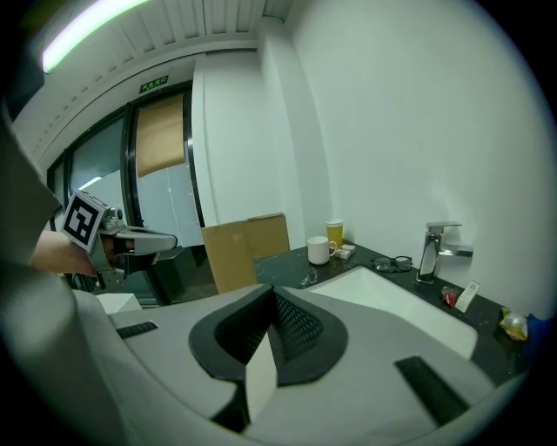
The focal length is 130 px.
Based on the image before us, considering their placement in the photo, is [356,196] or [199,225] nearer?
[356,196]

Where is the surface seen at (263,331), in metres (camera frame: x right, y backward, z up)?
(-0.009, -0.088, -0.090)

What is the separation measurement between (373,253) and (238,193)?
890 mm

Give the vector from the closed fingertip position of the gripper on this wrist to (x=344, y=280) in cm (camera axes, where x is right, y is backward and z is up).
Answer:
(24.1, -28.5, -14.7)

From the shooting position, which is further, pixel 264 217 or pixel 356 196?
pixel 264 217

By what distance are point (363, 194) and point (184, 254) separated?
161.6cm

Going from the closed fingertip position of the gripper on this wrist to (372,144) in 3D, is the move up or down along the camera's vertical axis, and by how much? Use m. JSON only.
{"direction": "up", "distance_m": 0.352}

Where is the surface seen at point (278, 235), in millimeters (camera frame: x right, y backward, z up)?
(26, -1015, -117)

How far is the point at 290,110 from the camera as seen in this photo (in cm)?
60.5

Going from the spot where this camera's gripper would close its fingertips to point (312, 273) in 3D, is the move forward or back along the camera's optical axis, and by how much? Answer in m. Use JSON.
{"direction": "forward", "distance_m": 0.334}

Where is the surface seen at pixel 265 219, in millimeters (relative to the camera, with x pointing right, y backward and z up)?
(-66, -977, 5)

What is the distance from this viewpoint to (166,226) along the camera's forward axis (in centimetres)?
110.5

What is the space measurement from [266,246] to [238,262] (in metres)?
0.249

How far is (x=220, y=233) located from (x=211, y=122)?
846 millimetres

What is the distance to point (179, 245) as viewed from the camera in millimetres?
1161

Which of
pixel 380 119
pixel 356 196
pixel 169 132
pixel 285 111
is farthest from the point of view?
pixel 169 132

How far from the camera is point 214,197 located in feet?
2.944

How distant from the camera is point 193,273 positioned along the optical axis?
129.3 centimetres

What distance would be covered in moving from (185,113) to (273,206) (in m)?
1.353

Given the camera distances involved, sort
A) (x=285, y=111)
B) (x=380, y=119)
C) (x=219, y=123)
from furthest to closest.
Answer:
(x=219, y=123)
(x=285, y=111)
(x=380, y=119)

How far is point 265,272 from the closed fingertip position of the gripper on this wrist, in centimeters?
42.3

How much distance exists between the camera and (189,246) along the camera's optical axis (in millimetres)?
1192

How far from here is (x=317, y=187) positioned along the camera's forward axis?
27.57 inches

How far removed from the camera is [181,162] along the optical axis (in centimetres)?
105.9

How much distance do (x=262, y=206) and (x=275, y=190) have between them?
158 mm

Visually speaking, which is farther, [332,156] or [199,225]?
[199,225]

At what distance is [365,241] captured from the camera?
0.535 m
